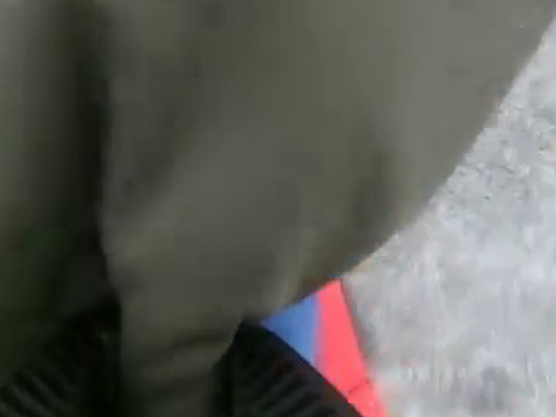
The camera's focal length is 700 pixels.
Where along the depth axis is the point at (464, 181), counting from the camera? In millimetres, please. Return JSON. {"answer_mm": 166}
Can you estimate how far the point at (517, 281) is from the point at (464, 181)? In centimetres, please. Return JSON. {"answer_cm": 2.8}
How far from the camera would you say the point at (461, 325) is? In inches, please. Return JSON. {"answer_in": 6.9}
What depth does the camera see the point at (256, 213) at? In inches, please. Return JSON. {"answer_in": 4.7}
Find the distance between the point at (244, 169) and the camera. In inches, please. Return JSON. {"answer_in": 4.7}
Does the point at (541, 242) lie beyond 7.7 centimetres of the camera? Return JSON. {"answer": true}
